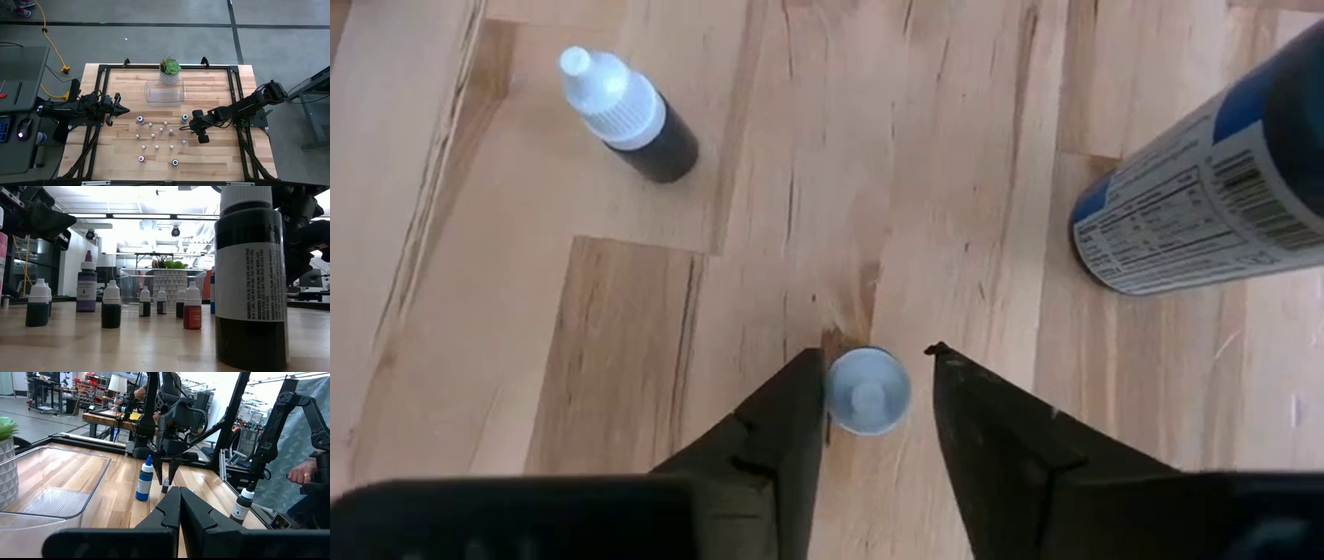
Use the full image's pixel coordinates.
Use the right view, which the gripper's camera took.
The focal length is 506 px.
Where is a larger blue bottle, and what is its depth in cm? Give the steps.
Pixel: (1200, 185)
Edge pixels: (1183, 117), (1294, 269)
Size in pixels = √((1294 − 1183)² + (269 − 117)²) = 188 px
True size ≈ 3.2 cm
Distance = focal length × true size / size in pixels = 506 × 3.2 / 188 = 8.6 cm
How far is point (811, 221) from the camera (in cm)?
14.0
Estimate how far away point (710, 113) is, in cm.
14.6
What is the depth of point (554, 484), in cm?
3.6
